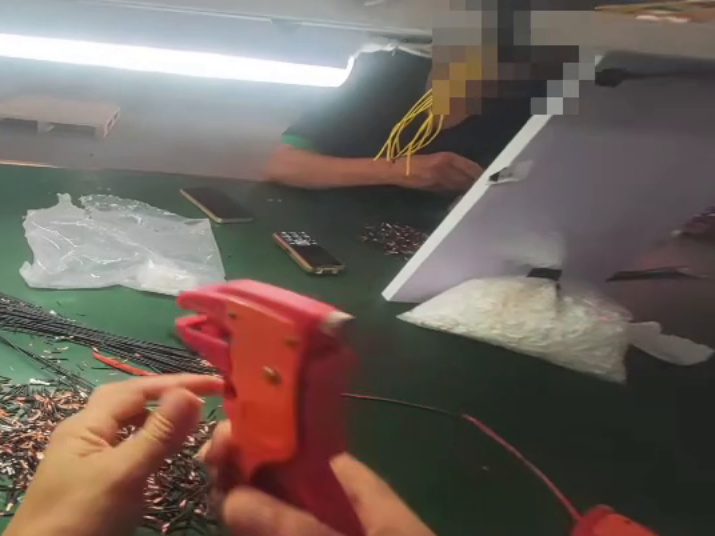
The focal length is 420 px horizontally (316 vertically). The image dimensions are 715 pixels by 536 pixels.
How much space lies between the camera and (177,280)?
460 mm

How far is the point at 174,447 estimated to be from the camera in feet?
0.525

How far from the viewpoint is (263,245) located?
2.182 ft

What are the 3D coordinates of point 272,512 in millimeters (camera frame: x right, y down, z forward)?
(-24, 107, 141)

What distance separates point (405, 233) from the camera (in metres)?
0.848

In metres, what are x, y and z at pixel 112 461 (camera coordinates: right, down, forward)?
(-0.084, 0.100, 0.140)

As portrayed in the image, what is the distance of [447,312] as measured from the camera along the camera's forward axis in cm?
57.2

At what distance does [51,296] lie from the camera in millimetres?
378

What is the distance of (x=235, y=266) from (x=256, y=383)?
1.461 feet

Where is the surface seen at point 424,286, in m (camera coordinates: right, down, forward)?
(0.072, 0.030, 0.617)

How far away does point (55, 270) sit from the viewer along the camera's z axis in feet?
1.262

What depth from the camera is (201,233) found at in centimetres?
60.8

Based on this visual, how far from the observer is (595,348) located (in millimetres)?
580
